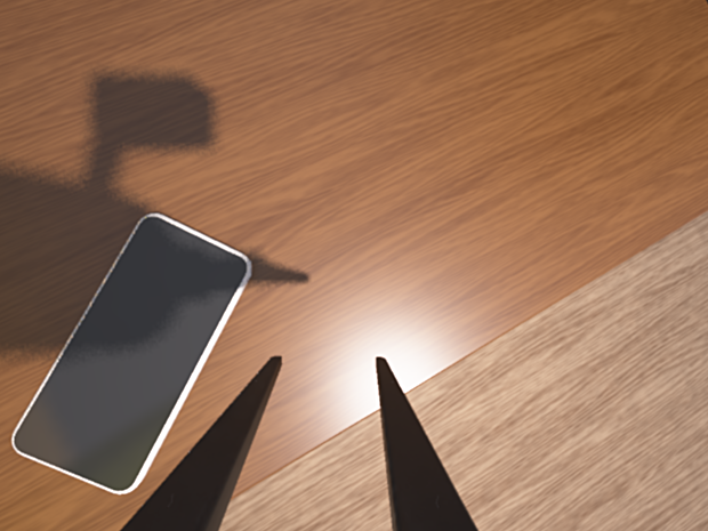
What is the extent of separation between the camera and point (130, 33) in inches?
8.92

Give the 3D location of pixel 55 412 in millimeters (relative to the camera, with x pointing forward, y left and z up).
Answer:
(195, 175, -86)

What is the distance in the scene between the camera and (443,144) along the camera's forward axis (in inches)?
9.79

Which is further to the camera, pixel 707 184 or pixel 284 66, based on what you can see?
pixel 707 184

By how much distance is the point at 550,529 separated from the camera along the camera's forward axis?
115.3cm

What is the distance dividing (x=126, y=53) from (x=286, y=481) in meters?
1.179

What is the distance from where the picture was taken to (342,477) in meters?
1.081

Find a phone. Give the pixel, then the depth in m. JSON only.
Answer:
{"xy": [134, 355], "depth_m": 0.203}

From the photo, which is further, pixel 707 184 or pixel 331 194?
pixel 707 184

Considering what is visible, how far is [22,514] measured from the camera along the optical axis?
0.196 meters

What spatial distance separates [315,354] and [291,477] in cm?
105.5

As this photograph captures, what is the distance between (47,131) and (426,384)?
3.744 ft

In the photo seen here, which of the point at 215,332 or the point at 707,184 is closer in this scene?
the point at 215,332

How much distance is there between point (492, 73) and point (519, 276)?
161 millimetres

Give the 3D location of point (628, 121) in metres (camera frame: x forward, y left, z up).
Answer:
(0.271, -0.226, 0.119)

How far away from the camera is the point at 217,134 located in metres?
0.228

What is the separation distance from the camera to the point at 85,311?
20.9 cm

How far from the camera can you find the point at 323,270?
230mm
